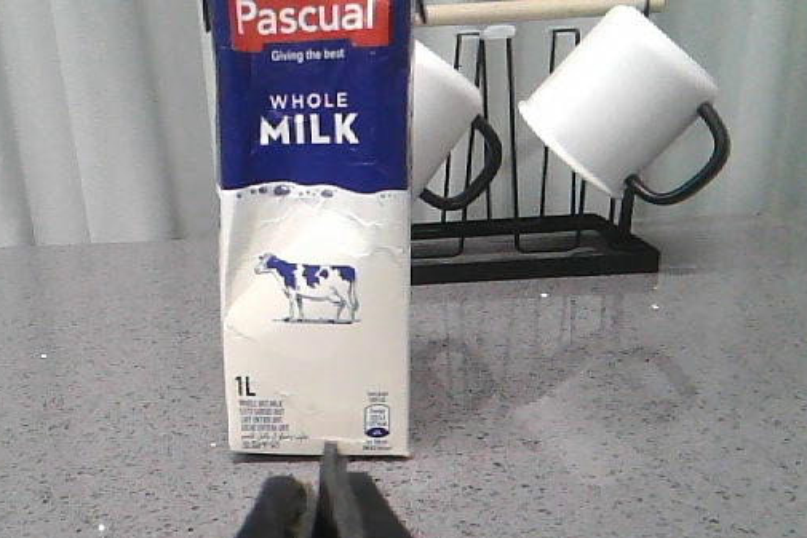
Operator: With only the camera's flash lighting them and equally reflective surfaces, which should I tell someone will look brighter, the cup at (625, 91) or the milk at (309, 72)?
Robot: The milk
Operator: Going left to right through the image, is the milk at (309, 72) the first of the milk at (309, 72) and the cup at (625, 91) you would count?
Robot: Yes
